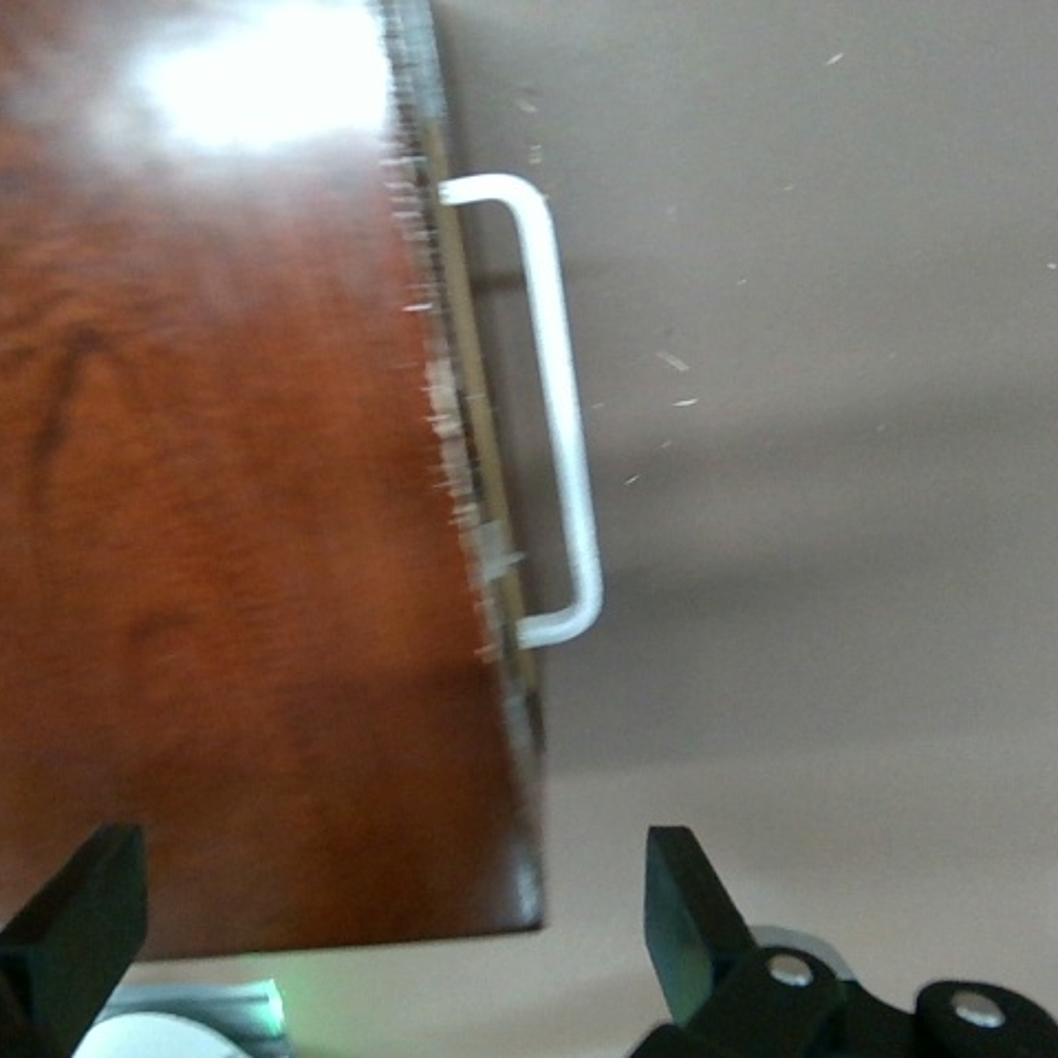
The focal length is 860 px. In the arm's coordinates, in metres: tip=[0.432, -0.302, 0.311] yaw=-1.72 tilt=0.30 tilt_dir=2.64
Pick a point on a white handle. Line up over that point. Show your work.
White handle: at (538, 629)
Where the gripper would land: (446, 619)
Offset right in the image ≈ 0.028 m
Offset up in the image ≈ -0.040 m
Image right, in the arm's axes = (cos(yaw), sin(yaw)) = (cos(-1.72), sin(-1.72)) = (-0.149, -0.989)
Image up, in the arm's axes = (-sin(yaw), cos(yaw)) = (0.989, -0.149)
Move = offset right · image right + offset up · image up = 0.028 · (-0.149, -0.989) + (-0.040) · (0.989, -0.149) = (-0.044, -0.022) m
Target = tip + move = (0.432, -0.302) + (-0.044, -0.022) = (0.388, -0.324) m
Length of the move = √((-0.044)² + (-0.022)²) = 0.049 m
Lined up to begin with (within 0.02 m)? 0.049 ≥ 0.02, so no
